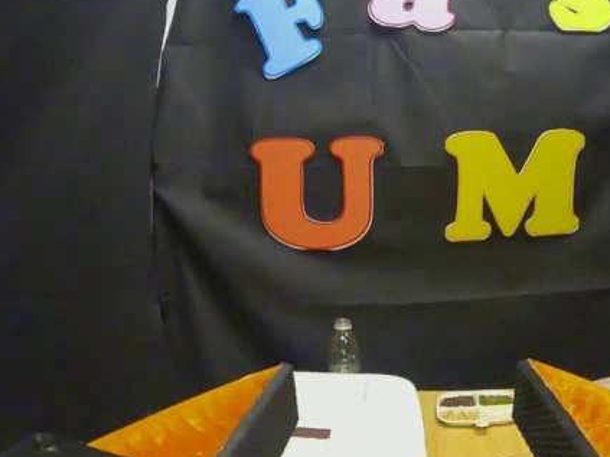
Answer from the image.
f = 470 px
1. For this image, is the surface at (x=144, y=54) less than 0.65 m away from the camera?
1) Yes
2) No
2)
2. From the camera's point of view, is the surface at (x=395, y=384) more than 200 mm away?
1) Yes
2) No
1)
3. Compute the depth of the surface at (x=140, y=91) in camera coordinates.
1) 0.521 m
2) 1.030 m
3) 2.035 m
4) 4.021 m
2)
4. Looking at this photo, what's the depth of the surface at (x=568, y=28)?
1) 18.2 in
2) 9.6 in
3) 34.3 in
3)
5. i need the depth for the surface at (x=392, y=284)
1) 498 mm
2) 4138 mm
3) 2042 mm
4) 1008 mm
4)
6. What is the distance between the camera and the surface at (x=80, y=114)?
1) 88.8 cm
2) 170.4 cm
1)
